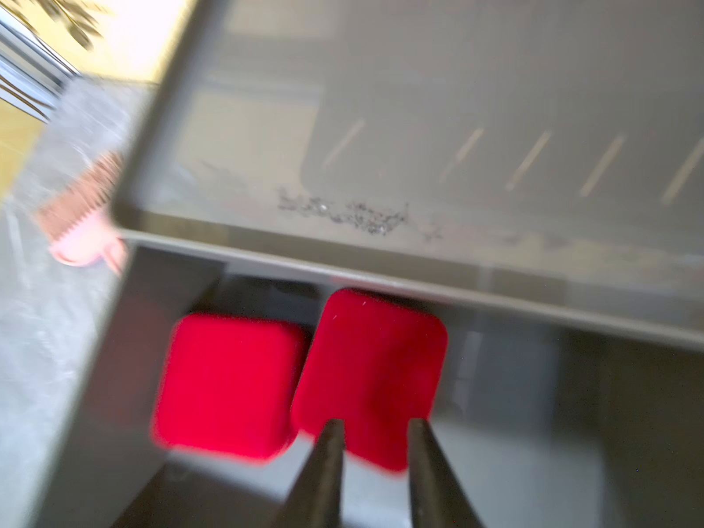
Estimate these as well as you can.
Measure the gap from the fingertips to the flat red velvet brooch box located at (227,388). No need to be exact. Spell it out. Sixty-seven millimetres.
